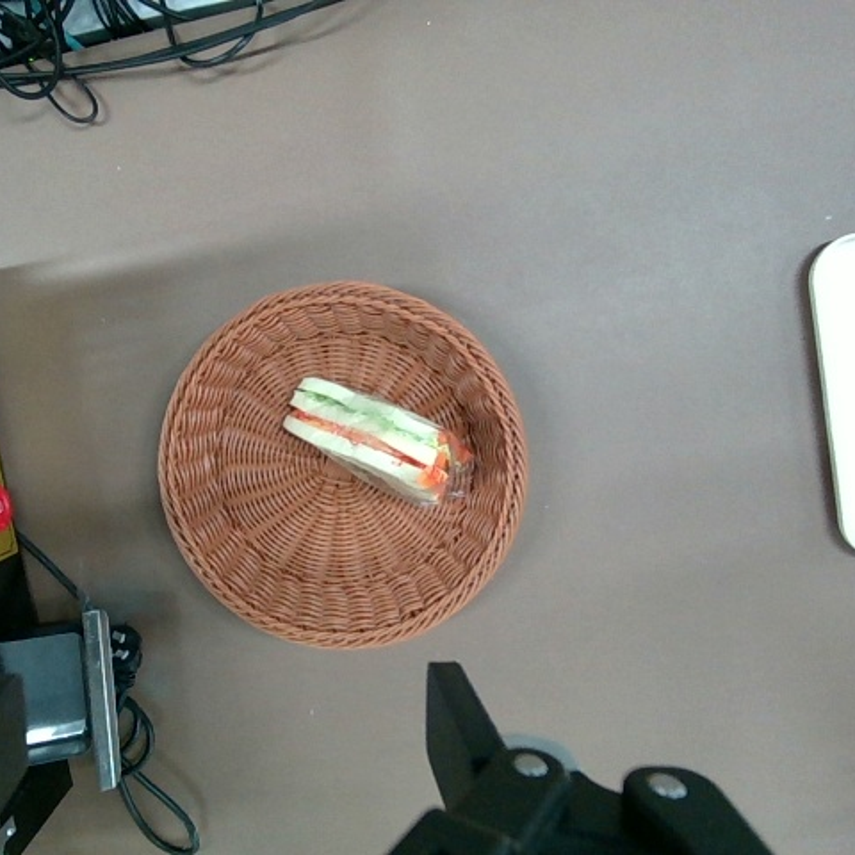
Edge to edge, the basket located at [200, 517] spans 29.4 cm.
